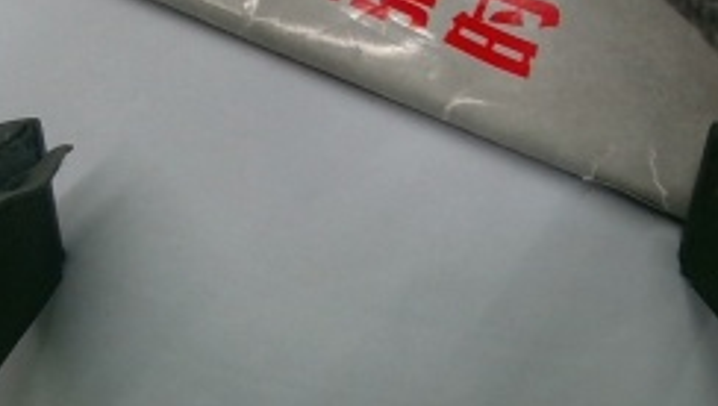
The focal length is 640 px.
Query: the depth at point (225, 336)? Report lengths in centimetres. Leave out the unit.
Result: 9.2
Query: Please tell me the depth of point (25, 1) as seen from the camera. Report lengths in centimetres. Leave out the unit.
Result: 10.7
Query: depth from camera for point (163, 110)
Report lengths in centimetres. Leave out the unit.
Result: 10.2
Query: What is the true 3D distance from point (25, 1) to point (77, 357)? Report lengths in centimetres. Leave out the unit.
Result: 6.2
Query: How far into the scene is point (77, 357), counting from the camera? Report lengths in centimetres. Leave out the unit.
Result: 9.0
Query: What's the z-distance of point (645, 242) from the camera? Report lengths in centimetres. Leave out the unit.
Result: 8.9
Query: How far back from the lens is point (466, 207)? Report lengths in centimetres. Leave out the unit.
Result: 10.1
